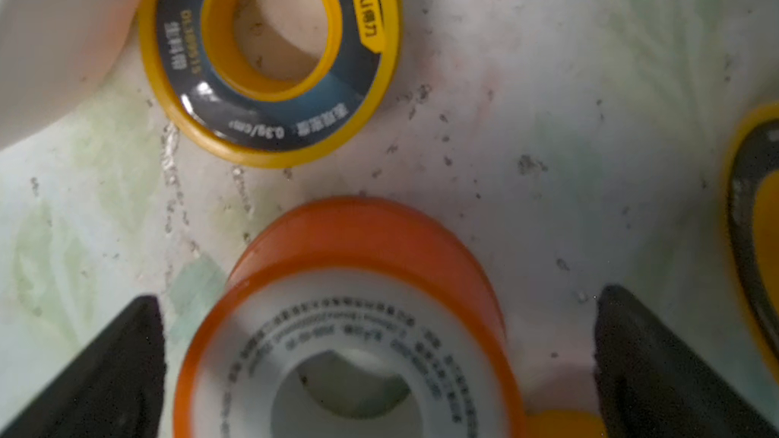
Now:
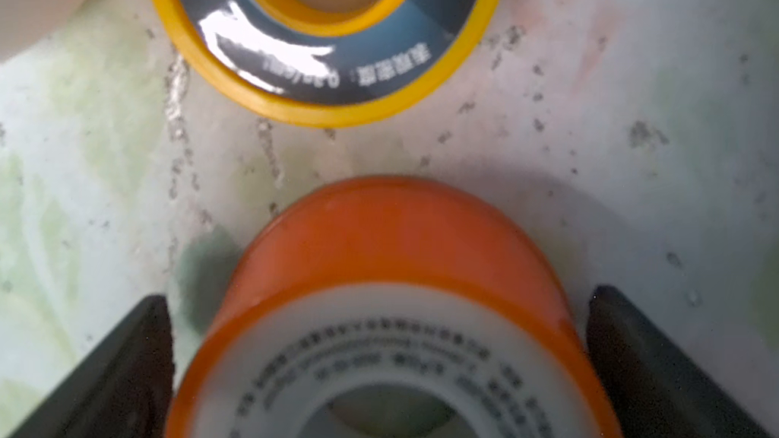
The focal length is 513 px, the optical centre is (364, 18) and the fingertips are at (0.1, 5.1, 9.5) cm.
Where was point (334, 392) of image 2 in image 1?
[300, 358]
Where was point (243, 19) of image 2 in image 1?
[212, 92]
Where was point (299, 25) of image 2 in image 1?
[253, 94]
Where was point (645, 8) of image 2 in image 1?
[520, 67]
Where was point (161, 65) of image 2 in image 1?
[158, 126]
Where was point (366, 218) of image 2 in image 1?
[320, 223]
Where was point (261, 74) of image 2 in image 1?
[228, 131]
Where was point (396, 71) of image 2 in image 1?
[324, 124]
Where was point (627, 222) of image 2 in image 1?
[523, 236]
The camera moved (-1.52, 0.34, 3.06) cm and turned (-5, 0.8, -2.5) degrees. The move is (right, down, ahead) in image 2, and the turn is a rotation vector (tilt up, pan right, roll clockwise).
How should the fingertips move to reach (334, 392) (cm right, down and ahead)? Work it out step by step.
In image 1: (300, 358)
Lens distortion: small
Without the rotation = (300, 358) rotated by (5, -0.8, 2.5) degrees = (283, 294)
Shift in y = 294 - 392 = -98 px
Pixels from centre = 294 - 18 = 276 px
Depth = (focal length * move down - pixels from centre * move ahead) / shift = (513 * 0.34 - 276 * 3.06) / (-98) = (174.42 - 844.56) / (-98) = -670.14 / (-98) = 6.8 cm
Right of the camera: about -0.4 cm
Down from the camera: about 4.7 cm
From the fingertips = (right, down, depth) - fingertips = (-0.4, 4.7, 6.8) - (0.1, 5.1, 9.5) = (-0.5, -0.4, -2.7) cm
Between the fingers? maybe
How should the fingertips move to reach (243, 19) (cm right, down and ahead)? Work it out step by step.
In image 1: (212, 92)
Lens distortion: small
Without the rotation = (212, 92) rotated by (5, -0.8, 2.5) degrees = (203, 40)
Shift in x = 203 - 243 = -40 px
Pixels from centre = 203 - 364 = -161 px
Depth = (focal length * move right - pixels from centre * move ahead) / shift = (513 * (-1.52) - (-161) * 3.06) / (-40) = (-779.76 - (-492.66)) / (-40) = -287.1 / (-40) = 7.2 cm
Right of the camera = (x - centre x) * depth / focal length = (243 - 364) * 7.2 / 513 = -1.7 cm
Down from the camera = (y - centre y) * depth / focal length = (19 - 18) * 7.2 / 513 = 0.0 cm
From the fingertips = (right, down, depth) - fingertips = (-1.7, 0.0, 7.2) - (0.1, 5.1, 9.5) = (-1.8, -5.1, -2.3) cm
Between the fingers? no
